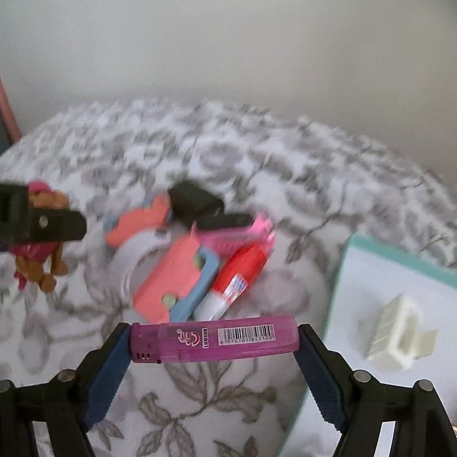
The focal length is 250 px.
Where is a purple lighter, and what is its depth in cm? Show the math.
Location: (213, 338)
Opposite edges: (212, 321), (214, 361)
Size in pixels = √((214 − 212)² + (361 − 321)²) = 40 px
Actual size ≈ 1.8 cm
Depth = focal length × actual size ÷ size in pixels = 250 × 1.8 ÷ 40 = 11.2 cm
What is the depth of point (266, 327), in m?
0.11
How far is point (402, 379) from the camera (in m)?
0.13
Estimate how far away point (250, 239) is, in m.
0.18
